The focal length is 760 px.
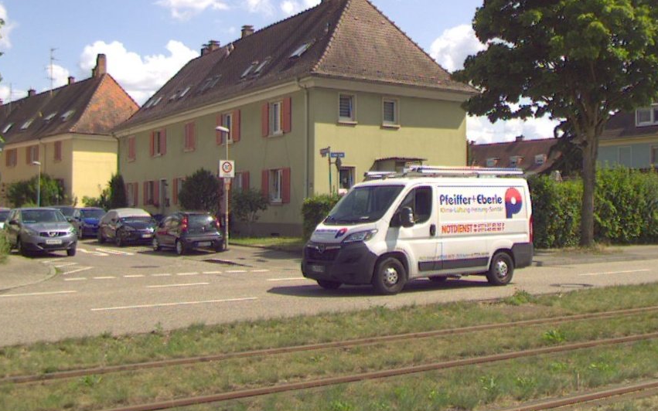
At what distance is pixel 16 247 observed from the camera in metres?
24.2

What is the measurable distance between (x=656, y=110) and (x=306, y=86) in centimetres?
3254

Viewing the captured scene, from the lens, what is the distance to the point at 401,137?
32338 mm

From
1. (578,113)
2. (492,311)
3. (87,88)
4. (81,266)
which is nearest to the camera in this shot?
(492,311)

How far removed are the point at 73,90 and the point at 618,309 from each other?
188 ft

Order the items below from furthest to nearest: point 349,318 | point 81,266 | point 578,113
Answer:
point 578,113 > point 81,266 > point 349,318

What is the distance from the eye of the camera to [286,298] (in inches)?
512

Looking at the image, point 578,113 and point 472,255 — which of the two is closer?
point 472,255

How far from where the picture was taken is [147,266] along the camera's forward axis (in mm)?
19968

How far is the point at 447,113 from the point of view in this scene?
111 feet

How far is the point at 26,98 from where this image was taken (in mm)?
70207

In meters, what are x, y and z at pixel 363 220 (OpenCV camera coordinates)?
(0.68, 0.28, 15.13)

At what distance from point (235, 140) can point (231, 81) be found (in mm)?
2630

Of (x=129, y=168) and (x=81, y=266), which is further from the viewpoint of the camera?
(x=129, y=168)

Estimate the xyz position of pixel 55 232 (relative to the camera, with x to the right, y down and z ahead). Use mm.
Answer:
(-8833, 828, 24325)

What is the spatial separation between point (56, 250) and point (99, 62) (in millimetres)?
37714

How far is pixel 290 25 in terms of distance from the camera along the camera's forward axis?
121 feet

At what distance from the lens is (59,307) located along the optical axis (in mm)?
12305

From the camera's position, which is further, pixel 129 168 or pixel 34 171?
pixel 34 171

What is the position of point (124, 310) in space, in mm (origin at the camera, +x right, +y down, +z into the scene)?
(-3139, 1554, 11614)

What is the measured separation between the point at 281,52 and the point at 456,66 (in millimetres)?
9053

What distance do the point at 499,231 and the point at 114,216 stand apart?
66.5ft

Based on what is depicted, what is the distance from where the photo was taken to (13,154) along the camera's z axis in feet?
209
